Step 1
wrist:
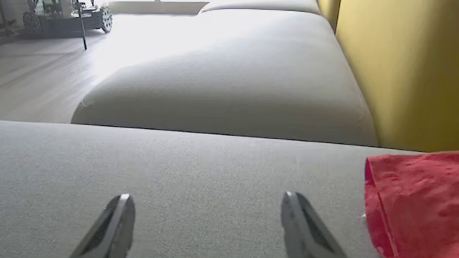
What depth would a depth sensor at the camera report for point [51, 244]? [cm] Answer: 27.1 cm
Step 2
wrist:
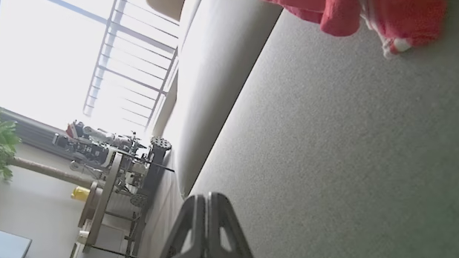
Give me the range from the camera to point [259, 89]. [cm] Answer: 42.2 cm
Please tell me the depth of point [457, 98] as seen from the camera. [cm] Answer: 17.2 cm
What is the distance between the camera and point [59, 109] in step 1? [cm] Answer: 162.9 cm
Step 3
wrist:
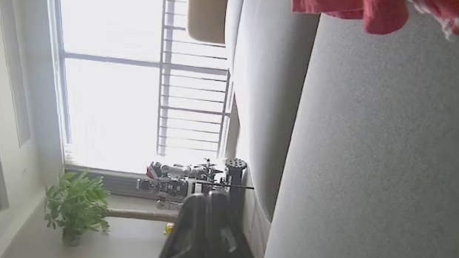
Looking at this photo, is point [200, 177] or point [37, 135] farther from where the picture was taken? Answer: point [37, 135]
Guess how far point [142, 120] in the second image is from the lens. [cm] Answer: 457.4 cm
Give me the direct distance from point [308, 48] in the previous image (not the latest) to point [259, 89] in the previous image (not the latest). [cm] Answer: 9.6 cm
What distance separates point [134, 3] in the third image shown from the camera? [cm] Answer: 408.3 cm
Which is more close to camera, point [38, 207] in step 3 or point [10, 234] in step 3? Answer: point [10, 234] in step 3
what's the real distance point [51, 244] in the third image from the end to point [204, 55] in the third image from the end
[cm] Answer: 69.1 cm
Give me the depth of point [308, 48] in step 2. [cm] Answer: 33.6 cm
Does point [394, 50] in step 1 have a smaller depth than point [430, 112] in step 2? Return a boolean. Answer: false
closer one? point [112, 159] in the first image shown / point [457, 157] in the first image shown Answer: point [457, 157] in the first image shown
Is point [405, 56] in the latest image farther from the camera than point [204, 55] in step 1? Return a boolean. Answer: false
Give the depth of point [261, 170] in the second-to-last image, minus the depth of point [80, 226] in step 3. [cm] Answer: -349.1 cm
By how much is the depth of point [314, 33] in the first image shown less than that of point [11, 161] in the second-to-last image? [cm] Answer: 247.7 cm
